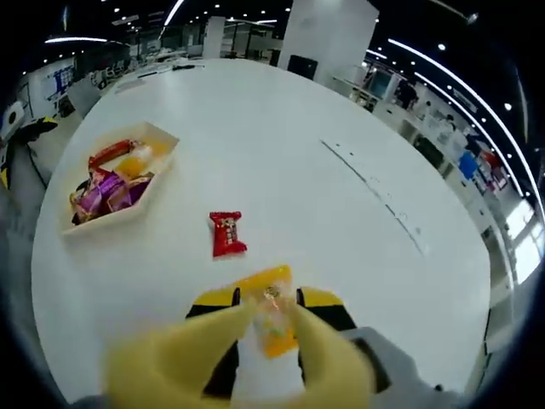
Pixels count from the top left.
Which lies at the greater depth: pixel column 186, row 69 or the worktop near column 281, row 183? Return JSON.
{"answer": "pixel column 186, row 69"}
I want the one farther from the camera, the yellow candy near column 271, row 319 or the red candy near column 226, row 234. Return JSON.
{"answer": "red candy"}
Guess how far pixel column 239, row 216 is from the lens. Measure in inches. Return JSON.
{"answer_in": 6.7}
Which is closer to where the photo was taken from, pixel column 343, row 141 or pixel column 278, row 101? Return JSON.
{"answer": "pixel column 343, row 141"}
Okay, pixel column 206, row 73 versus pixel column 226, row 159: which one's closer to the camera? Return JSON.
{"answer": "pixel column 226, row 159"}
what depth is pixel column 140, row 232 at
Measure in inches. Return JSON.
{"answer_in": 5.8}
